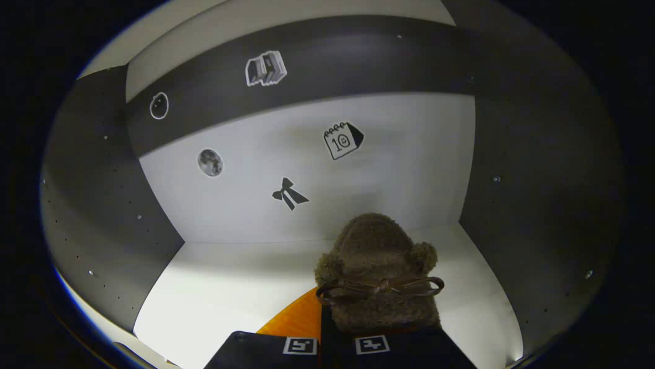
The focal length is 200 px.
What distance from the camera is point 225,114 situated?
0.202 metres

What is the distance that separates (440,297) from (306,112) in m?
0.261

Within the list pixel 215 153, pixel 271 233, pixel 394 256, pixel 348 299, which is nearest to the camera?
pixel 348 299

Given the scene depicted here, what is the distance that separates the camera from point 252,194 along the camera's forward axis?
25.2cm

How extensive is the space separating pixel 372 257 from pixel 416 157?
0.150 meters

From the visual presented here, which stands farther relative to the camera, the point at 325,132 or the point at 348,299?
the point at 325,132

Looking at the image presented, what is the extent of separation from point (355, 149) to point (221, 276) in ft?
0.864

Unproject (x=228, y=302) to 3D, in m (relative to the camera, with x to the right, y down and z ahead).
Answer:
(-0.122, 0.159, 0.179)

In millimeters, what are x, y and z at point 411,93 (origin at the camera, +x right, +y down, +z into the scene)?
(90, -114, 182)

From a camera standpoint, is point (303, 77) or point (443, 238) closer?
point (303, 77)

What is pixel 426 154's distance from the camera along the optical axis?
213 mm

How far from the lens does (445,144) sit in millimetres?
204

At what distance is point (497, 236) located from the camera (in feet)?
0.490

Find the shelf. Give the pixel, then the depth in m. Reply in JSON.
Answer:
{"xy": [233, 289], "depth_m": 0.199}

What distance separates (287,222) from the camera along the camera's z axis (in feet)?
0.892

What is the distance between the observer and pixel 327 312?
0.092 metres

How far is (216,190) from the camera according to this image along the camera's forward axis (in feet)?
0.824

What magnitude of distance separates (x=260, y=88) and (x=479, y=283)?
0.340 metres
